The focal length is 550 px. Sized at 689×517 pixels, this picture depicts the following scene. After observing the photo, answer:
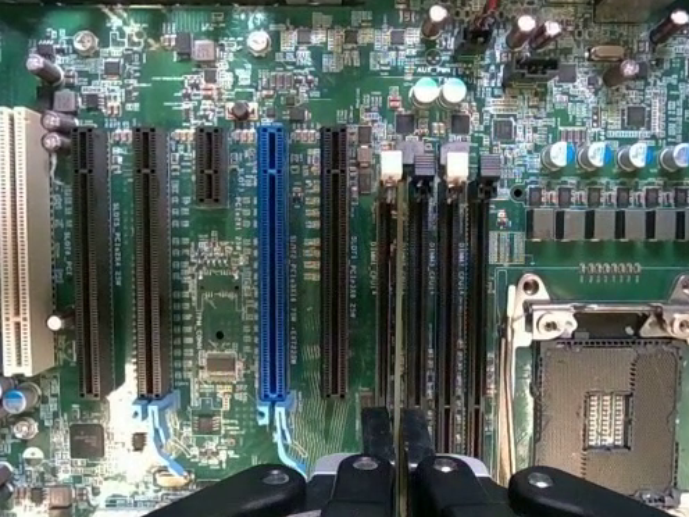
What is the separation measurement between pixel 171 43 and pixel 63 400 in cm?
12.8

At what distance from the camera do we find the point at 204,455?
0.189 meters

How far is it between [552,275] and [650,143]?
5.6 centimetres

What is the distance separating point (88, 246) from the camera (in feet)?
0.584

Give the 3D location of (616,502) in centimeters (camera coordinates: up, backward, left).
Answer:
(-4.3, -9.3, -4.8)

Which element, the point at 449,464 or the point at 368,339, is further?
the point at 368,339

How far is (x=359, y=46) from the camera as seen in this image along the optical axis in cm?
18.5

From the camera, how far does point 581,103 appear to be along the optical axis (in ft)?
0.610

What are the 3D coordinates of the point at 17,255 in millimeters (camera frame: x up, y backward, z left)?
(1, -175, 105)

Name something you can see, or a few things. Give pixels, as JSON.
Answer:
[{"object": "ram", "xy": [403, 334]}]

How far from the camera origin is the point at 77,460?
7.44 inches

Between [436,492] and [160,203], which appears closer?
[436,492]

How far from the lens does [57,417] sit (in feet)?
0.618

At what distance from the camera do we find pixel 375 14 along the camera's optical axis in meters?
0.185

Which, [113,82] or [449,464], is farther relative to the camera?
[113,82]

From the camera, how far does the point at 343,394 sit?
0.595 feet

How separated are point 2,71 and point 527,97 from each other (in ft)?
0.581

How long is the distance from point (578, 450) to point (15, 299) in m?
0.196
